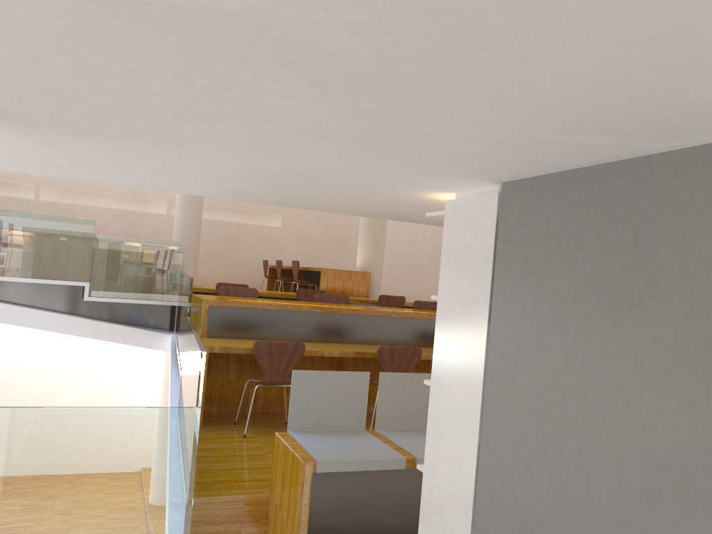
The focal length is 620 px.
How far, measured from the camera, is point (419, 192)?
7.86 ft

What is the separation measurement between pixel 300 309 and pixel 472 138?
402cm

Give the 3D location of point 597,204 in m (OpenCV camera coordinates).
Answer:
(0.63, -0.16, 1.61)

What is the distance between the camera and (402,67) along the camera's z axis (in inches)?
40.1

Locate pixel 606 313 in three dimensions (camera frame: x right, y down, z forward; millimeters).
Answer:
(631, 118, 1552)

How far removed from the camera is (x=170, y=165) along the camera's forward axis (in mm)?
2252

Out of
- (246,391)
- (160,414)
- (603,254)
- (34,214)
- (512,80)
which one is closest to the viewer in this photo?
(512,80)

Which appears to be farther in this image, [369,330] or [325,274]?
[325,274]

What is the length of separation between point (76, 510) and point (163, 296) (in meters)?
5.26

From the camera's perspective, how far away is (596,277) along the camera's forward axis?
1593 millimetres

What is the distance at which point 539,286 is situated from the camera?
1.80 metres

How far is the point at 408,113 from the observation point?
50.9 inches

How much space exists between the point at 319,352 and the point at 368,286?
165 inches

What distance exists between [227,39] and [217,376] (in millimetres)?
4381

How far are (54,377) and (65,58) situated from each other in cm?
1103

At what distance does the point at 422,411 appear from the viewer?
3631 mm

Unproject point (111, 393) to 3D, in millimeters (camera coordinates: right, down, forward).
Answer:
(-4416, 2293, 11142)

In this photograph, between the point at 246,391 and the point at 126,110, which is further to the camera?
the point at 246,391

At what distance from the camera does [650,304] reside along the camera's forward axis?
1429 mm

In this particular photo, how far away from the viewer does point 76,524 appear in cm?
285

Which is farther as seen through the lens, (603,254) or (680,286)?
(603,254)

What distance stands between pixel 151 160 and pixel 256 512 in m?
2.02

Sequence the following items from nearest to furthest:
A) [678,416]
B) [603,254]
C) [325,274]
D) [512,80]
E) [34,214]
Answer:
[512,80] < [678,416] < [603,254] < [34,214] < [325,274]
